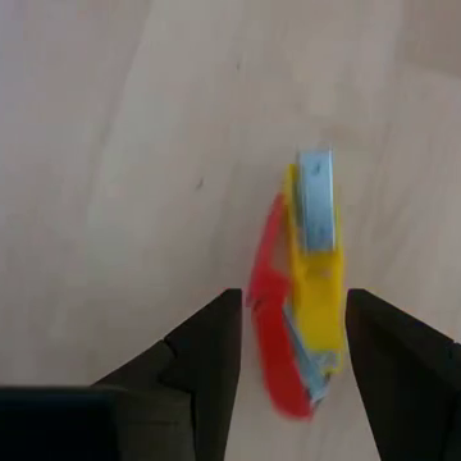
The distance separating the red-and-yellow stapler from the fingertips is 1.2 in.
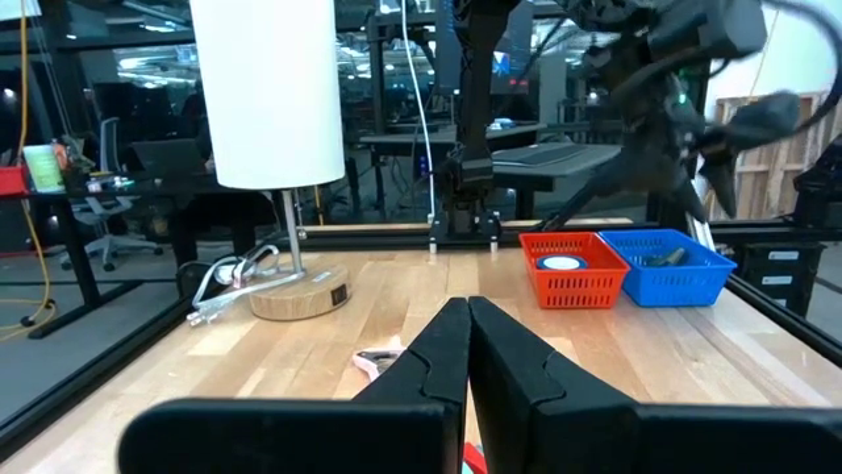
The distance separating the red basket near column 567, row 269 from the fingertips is 17.4 in.
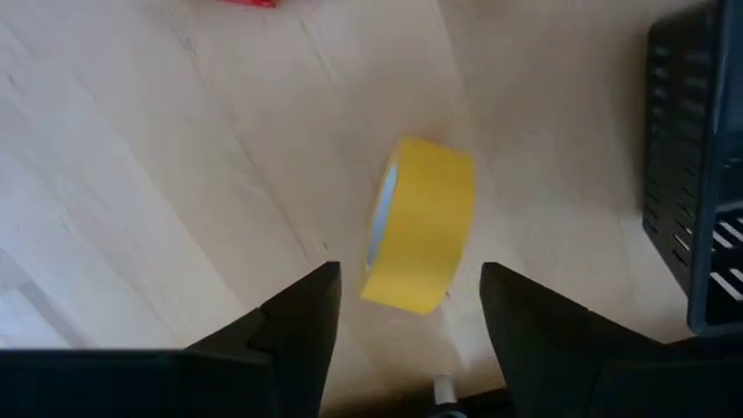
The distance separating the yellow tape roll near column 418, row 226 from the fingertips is 0.6 in.
